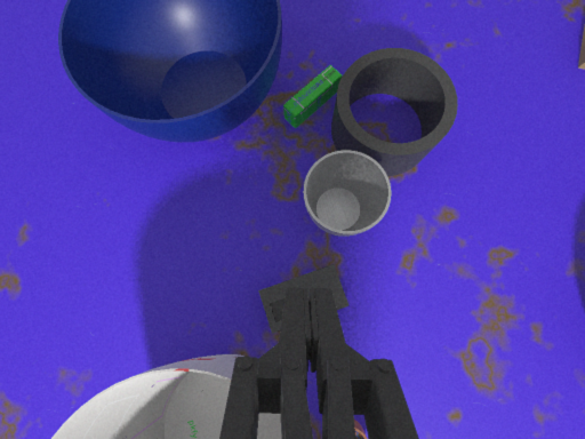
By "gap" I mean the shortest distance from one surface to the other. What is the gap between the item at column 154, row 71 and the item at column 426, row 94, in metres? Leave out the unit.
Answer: 0.051
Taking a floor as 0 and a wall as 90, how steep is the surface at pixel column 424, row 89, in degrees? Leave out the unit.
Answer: 90
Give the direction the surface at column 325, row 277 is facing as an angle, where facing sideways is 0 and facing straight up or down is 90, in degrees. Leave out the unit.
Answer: 90
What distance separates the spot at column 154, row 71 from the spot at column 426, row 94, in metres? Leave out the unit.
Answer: 0.259
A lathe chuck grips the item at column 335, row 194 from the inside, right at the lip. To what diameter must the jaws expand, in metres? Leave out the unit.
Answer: 0.058
